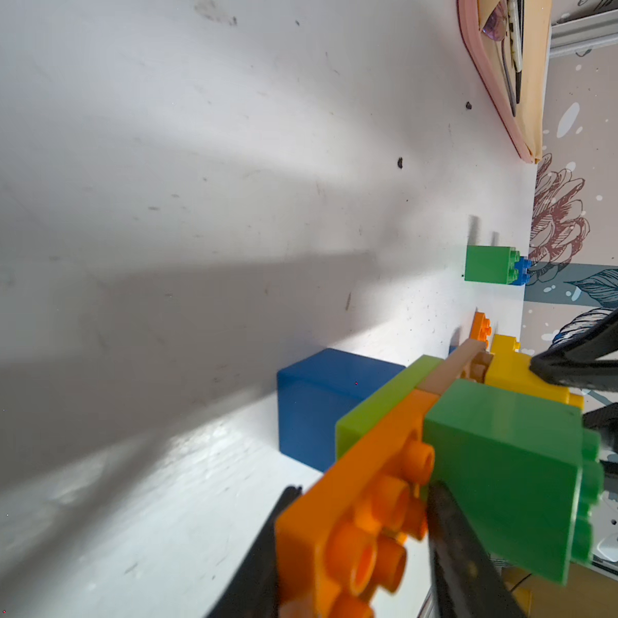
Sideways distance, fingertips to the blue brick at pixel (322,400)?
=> 0.5 in to the left.
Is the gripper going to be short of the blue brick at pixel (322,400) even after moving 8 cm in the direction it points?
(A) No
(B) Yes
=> A
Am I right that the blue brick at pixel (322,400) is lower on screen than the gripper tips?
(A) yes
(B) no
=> B
